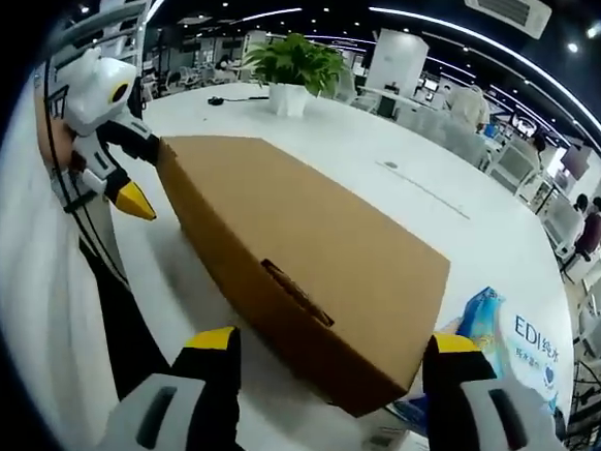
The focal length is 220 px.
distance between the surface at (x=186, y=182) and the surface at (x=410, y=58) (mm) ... 5666
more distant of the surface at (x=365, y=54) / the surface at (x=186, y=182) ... surface at (x=365, y=54)
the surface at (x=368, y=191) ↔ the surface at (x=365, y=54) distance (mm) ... 6016
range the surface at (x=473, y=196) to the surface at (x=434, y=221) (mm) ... 311
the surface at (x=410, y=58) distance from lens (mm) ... 3446
